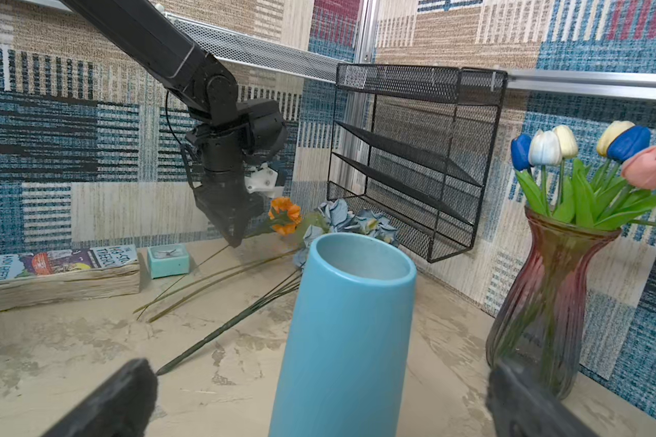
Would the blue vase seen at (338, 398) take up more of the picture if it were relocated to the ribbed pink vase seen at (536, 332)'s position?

no

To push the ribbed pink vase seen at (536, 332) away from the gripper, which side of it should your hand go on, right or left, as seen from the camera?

left

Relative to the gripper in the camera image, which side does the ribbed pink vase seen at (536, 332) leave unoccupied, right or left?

left

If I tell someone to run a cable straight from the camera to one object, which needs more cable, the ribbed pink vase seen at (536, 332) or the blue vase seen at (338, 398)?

the ribbed pink vase

